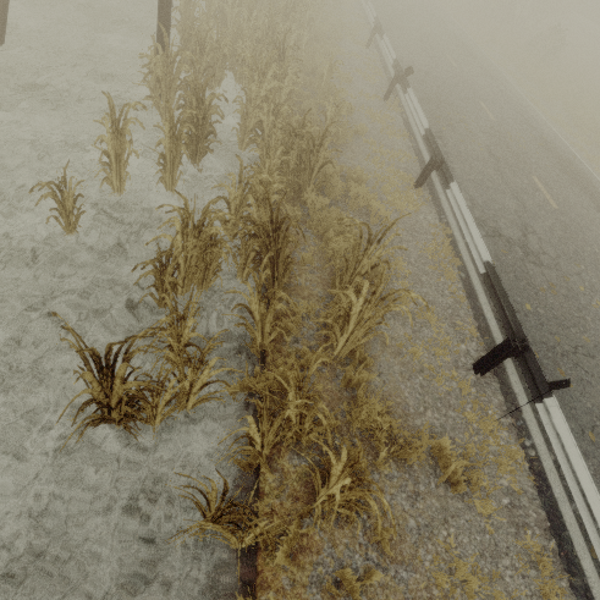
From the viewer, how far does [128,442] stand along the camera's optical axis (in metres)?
4.54

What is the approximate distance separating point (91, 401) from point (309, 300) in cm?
357

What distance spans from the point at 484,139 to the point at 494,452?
10467mm

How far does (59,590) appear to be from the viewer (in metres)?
3.66

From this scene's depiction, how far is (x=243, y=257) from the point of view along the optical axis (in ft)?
19.8

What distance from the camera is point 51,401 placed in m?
4.53

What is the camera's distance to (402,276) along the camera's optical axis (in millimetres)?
7454

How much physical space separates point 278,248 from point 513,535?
4.63 meters

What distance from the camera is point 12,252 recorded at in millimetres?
5483

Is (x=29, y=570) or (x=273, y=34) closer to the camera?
(x=29, y=570)

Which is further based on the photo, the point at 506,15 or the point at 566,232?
the point at 506,15

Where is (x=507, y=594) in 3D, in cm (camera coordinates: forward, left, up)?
(466, -226, -321)

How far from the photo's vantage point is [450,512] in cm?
500

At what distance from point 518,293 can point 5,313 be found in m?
8.68

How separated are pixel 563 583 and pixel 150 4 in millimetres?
17535

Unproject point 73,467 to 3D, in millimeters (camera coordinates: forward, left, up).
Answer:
(4232, 2457, -1799)

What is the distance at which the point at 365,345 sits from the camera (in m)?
6.15

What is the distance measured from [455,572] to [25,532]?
14.7 ft

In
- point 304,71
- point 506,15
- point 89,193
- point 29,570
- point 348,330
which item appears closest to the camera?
point 29,570

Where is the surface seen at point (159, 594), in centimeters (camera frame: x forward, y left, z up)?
(389, 136, -282)

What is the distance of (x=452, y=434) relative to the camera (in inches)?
224

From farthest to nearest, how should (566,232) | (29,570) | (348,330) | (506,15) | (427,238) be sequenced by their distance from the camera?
(506,15) > (566,232) > (427,238) > (348,330) > (29,570)

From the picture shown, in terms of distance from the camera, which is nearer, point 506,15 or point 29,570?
point 29,570
